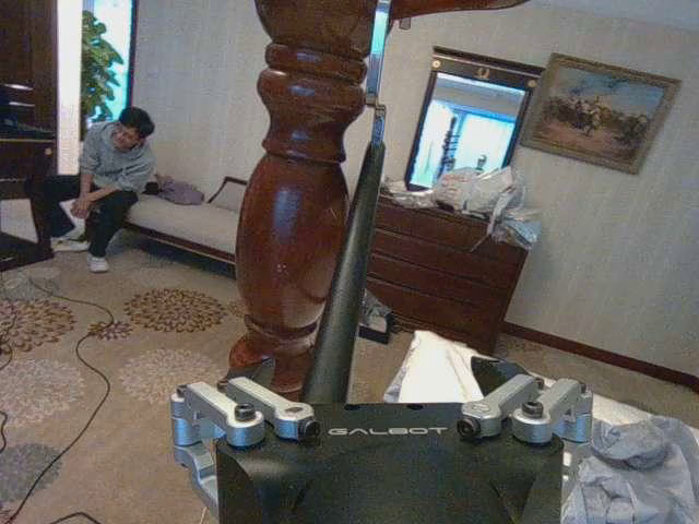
The camera sees the dark turned-wood coat stand at (288,217) at a depth of 0.30 m.
The camera sees the point at (486,83) at a depth of 2.95 m.
In the real scene, the point at (616,163) and the dark turned-wood coat stand at (288,217) are separated by 3.31 m, point to point.
The z-distance from the camera to the point at (95,85) is 3.69 m.
distance from the point at (167,466) to the point at (106,82) is roughly 3.44 m
The point at (167,466) appears at a camera distance of 1.54 m.
From the point at (566,329) to the point at (447,236) it is 1.33 m.
The Euclidean distance from the point at (486,83) to the point at (95,85) measures 3.24 m.
